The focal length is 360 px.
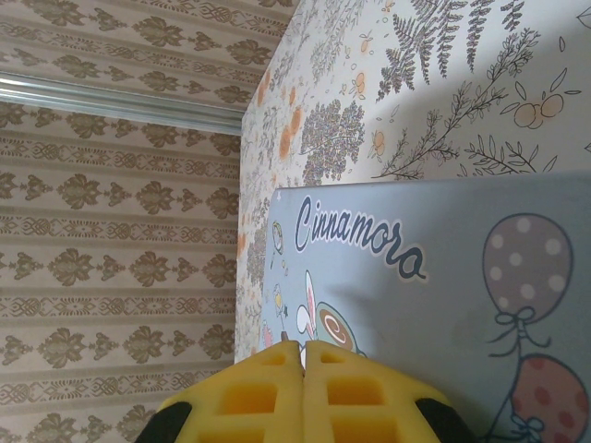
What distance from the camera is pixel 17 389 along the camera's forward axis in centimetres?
60.1

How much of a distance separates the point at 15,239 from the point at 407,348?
29.90 inches

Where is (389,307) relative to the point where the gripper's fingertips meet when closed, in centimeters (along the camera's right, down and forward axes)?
(2.2, -1.4, -0.3)

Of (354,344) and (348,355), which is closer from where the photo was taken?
(348,355)

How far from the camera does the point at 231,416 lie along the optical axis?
0.060 m

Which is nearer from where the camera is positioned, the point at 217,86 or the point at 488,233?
the point at 488,233

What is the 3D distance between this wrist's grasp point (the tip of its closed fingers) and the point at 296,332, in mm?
54

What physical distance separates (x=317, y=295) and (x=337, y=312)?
0.016m

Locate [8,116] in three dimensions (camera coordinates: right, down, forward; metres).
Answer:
(-0.531, -0.192, 0.654)

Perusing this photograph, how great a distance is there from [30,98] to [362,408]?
82.4 centimetres

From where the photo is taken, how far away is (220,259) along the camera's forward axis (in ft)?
2.453

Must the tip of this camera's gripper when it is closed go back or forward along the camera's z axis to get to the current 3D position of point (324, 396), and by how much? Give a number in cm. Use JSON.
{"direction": "back", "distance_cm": 2.8}

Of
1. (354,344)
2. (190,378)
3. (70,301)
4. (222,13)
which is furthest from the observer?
(190,378)

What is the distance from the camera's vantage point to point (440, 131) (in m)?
0.184

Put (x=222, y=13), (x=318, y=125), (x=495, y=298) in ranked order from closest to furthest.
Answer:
(x=495, y=298), (x=318, y=125), (x=222, y=13)

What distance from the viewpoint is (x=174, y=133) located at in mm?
755

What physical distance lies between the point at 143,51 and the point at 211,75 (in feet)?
0.379

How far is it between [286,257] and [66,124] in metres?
0.713

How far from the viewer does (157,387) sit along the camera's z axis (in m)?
0.673

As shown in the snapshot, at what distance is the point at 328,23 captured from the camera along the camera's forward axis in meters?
0.331

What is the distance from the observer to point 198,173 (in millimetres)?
759

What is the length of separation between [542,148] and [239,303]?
0.557m

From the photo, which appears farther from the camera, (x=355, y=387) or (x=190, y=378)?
(x=190, y=378)

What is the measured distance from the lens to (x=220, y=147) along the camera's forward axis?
2.570 ft

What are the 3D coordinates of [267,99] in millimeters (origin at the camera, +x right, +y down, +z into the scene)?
(-46, -180, 531)

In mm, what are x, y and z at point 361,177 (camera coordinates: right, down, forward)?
(45, -31, 257)

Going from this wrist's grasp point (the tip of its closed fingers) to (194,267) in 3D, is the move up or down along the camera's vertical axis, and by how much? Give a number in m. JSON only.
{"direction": "down", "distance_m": 0.057}
